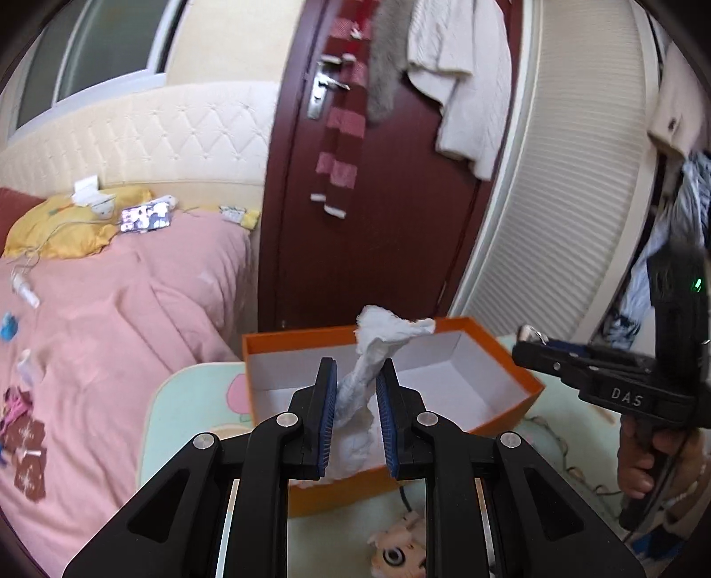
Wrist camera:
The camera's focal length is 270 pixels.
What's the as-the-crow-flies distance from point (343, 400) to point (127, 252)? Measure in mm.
The distance is about 649 millimetres.
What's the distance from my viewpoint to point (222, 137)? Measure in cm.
The camera is 65.8 centimetres from point (222, 137).
